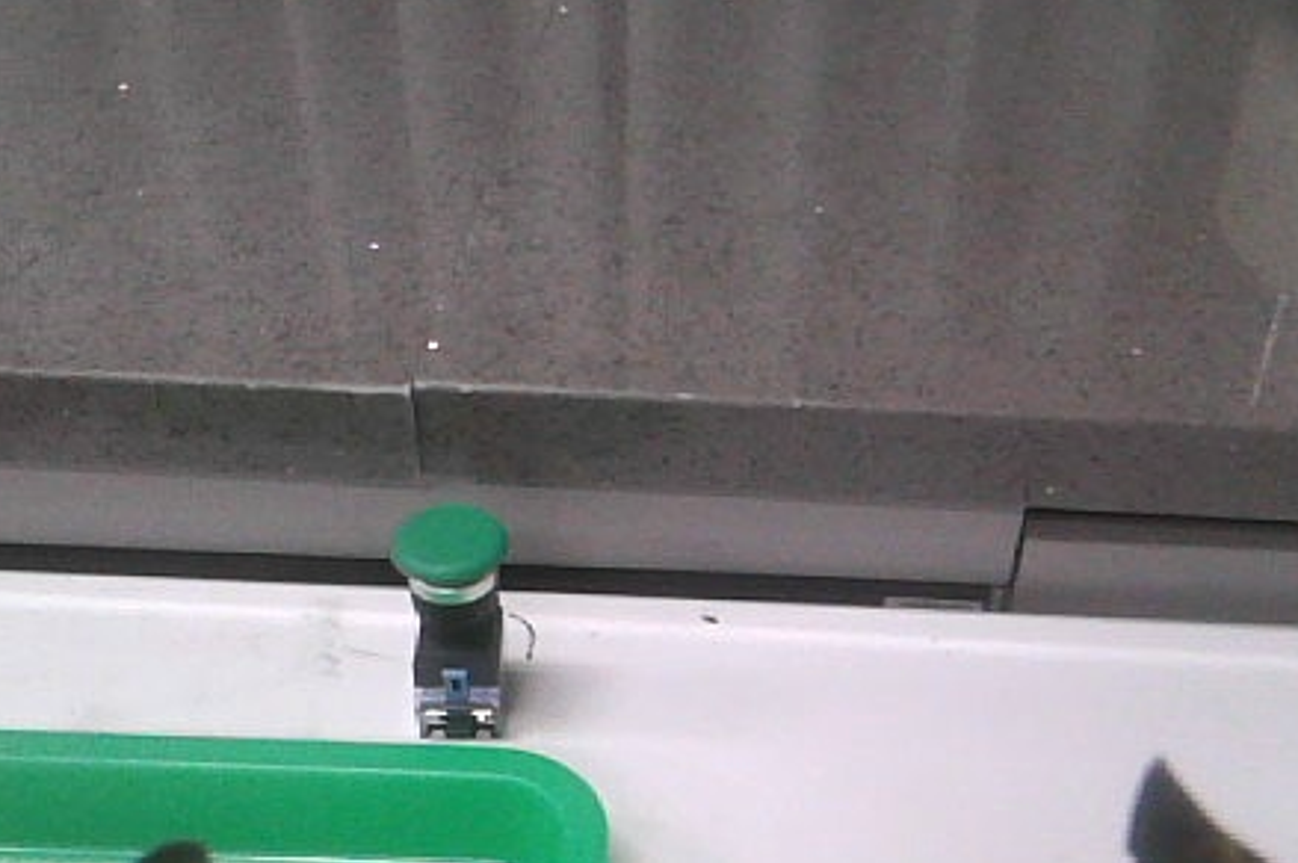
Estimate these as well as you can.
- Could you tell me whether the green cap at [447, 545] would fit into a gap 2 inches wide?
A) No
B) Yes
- B
